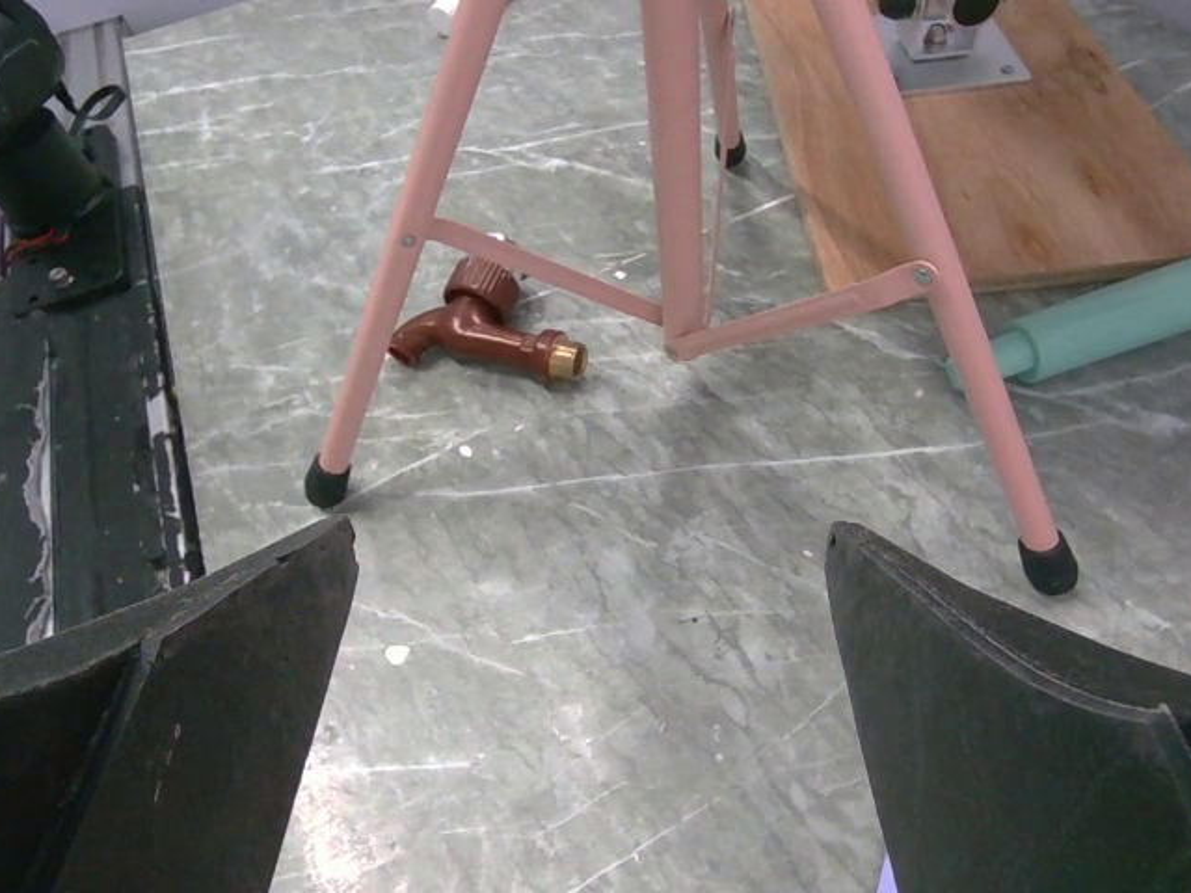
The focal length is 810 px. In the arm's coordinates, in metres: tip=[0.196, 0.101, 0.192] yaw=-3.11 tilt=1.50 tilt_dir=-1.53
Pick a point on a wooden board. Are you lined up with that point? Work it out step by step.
Wooden board: pixel (1080, 203)
Spot straight below the gripper: (649, 791)
Gap right in the image ≈ 0.249 m
Gap up in the image ≈ 0.301 m
Image right, in the arm's axes = (cos(yaw), sin(yaw)) = (cos(-3.11), sin(-3.11)) = (-1.000, -0.032)
Image up, in the arm's axes = (-sin(yaw), cos(yaw)) = (0.032, -1.000)
Move = gap right × image right + gap up × image up = 0.249 × (-1.000, -0.032) + 0.301 × (0.032, -1.000) = (-0.239, -0.309) m
Target = tip + move = (0.196, 0.101) + (-0.239, -0.309) = (-0.043, -0.208) m
Distance to move = √((-0.239)² + (-0.309)²) = 0.391 m
Lined up (within 0.02 m)? 0.391 ≥ 0.02, so no
